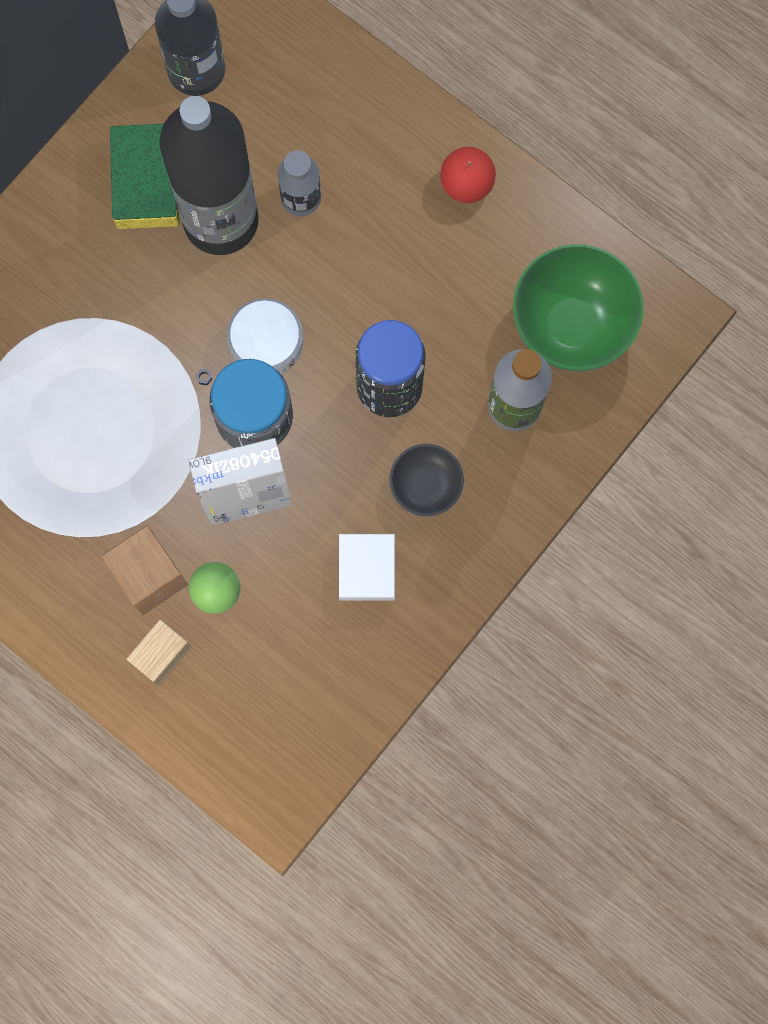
Question: At what distance from the camera does the bowl near x=578, y=307 appear, in feet? Roughly is fine.
Answer: 7 feet.

Question: What distance is the can near x=266, y=333 from the camera at, in feet? Roughly is fine.
Answer: 7 feet.

Question: Between the jar near x=390, y=368 and point x=142, y=7, which is at greater depth?
Answer: Point x=142, y=7.

Question: How far away from the viewer does point x=707, y=109 sit, in feet? Roughly is fine.
Answer: 10 feet.

